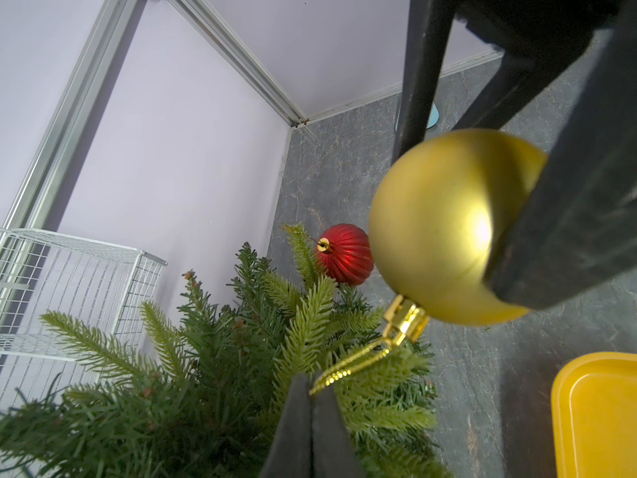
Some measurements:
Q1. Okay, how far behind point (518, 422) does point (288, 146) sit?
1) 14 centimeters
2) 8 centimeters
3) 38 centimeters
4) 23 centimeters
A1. 3

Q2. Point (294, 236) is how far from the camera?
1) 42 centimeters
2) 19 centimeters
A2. 2

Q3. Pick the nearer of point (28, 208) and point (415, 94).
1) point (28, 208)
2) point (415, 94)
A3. 2

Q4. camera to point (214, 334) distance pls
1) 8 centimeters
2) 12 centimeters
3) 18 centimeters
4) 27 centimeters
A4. 3

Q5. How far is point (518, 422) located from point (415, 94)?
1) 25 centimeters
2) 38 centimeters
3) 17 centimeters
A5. 2

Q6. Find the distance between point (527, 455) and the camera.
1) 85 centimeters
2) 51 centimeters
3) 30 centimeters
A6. 3

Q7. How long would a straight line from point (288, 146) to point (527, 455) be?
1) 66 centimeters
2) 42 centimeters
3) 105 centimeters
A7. 1

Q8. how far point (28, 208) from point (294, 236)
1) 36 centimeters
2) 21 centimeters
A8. 1

